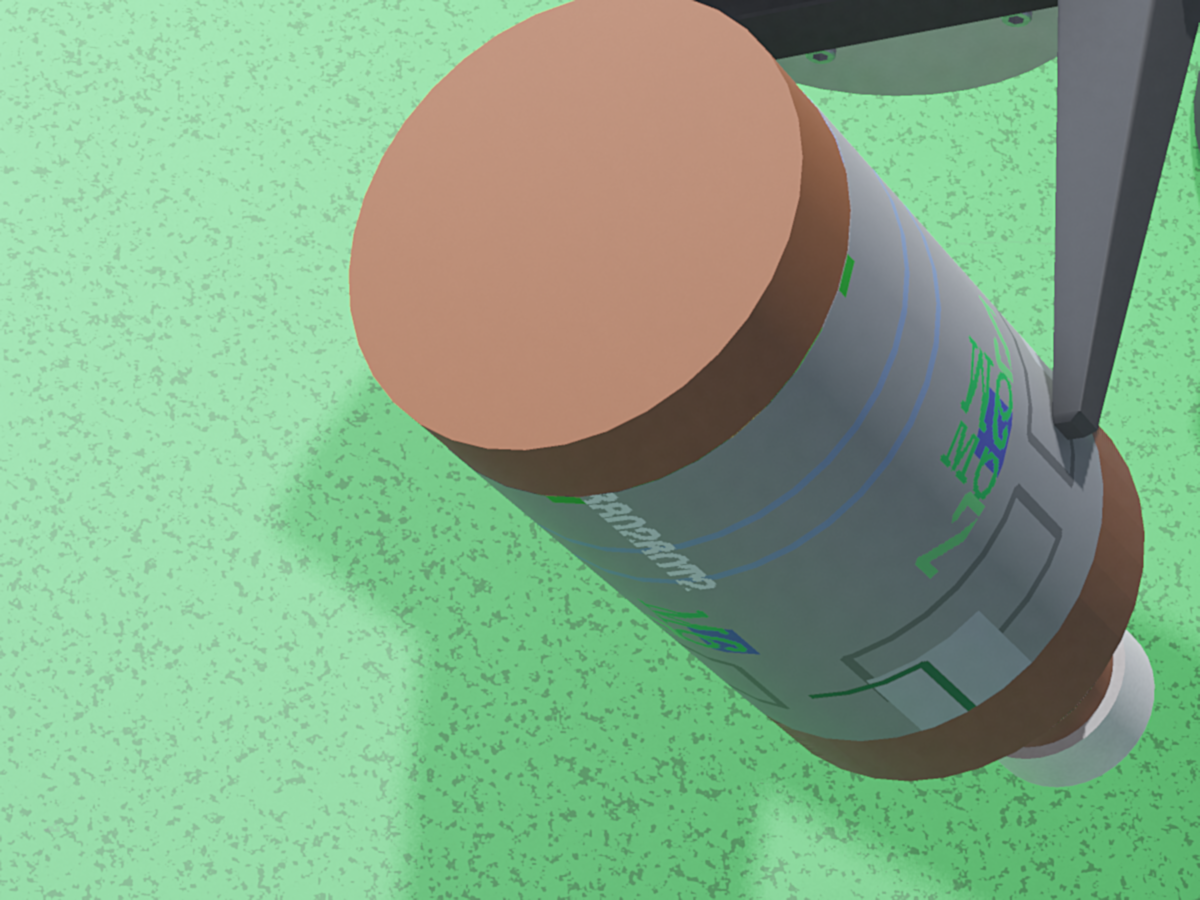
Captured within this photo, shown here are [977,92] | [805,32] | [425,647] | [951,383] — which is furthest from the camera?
[977,92]

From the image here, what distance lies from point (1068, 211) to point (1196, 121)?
1.156ft

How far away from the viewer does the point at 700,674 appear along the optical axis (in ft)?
2.89

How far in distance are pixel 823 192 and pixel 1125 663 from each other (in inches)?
6.18

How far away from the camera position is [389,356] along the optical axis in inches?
22.29

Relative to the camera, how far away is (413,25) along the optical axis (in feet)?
3.15

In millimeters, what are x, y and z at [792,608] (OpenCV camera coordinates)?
(27, 22, 590)

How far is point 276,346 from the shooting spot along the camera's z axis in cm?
90.8

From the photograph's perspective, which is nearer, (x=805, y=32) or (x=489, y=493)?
(x=805, y=32)

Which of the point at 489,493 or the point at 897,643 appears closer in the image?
the point at 897,643

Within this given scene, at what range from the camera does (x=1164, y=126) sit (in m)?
0.64

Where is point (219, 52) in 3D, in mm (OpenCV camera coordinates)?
(-85, -88, 947)

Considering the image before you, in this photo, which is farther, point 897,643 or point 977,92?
point 977,92

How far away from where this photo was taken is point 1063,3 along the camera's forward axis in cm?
63.8

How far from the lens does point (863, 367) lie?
0.56 m

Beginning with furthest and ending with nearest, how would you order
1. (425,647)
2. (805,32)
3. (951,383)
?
(425,647) → (805,32) → (951,383)

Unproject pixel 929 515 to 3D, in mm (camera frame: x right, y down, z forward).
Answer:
(45, 9, 588)

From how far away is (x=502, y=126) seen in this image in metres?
0.57

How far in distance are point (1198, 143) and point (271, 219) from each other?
0.21m

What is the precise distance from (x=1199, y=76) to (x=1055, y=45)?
303 mm

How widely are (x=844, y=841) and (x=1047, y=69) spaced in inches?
8.23

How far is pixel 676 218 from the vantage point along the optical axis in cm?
55.3
